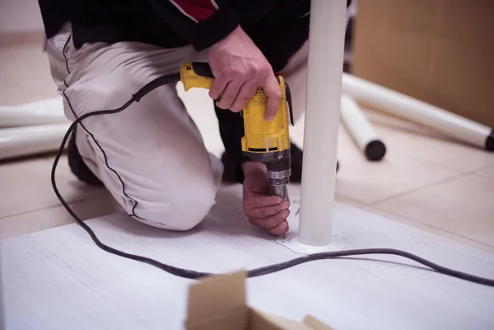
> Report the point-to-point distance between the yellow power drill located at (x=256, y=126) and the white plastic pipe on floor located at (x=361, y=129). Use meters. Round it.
Approximately 0.8 meters.
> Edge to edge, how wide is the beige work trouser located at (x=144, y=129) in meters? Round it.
Approximately 0.4 meters.
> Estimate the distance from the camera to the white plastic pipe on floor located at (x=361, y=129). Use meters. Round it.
Approximately 2.3 meters.
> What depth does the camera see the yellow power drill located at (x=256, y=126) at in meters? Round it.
Approximately 1.6 meters.
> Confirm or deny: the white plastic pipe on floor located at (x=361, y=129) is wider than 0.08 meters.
No.
